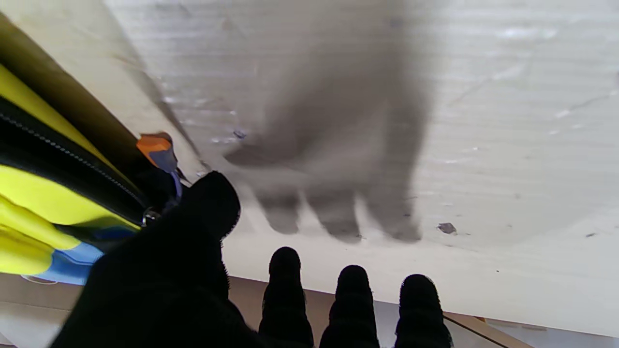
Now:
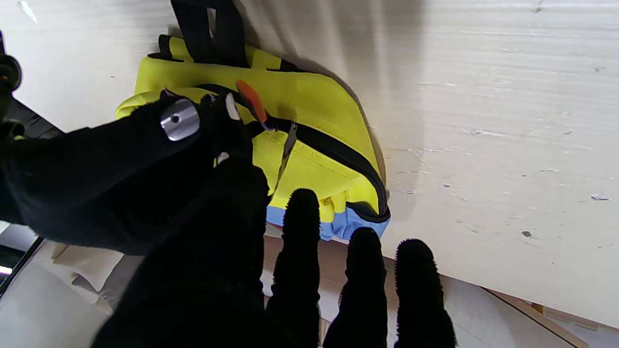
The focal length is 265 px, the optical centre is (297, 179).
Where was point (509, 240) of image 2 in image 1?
[421, 246]
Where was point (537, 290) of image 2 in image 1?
[476, 304]
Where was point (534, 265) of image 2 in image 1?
[468, 276]
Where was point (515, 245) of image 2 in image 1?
[433, 252]
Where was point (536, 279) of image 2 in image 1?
[473, 293]
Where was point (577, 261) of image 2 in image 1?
[540, 265]
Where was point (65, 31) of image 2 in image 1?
out of view
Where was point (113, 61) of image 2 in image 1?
out of view
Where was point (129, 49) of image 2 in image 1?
out of view
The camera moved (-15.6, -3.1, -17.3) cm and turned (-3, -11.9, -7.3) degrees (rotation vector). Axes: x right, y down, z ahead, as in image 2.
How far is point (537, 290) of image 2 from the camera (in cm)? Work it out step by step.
Match in image 1: (476, 304)
Lens distortion: small
With the camera's turn undone = (476, 304) rotated by (3, 11.9, 7.3) degrees = (543, 336)
Shift in y = 336 - 290 = 46 px
Pixels from centre = 336 - 179 = 157 px
Depth = (focal length * move down - pixels from centre * move ahead) / shift = (265 * (-3.1) - 157 * (-17.3)) / 46 = (-821.5 - (-2716.1)) / 46 = 1894.6 / 46 = 41.2 cm
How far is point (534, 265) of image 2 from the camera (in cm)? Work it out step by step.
Match in image 1: (468, 276)
Lens distortion: small
With the camera's turn undone = (468, 276) rotated by (3, 11.9, 7.3) degrees = (538, 303)
Shift in y = 303 - 265 = 38 px
Pixels from centre = 303 - 179 = 124 px
Depth = (focal length * move down - pixels from centre * move ahead) / shift = (265 * (-3.1) - 124 * (-17.3)) / 38 = (-821.5 - (-2145.2)) / 38 = 1323.7 / 38 = 34.8 cm
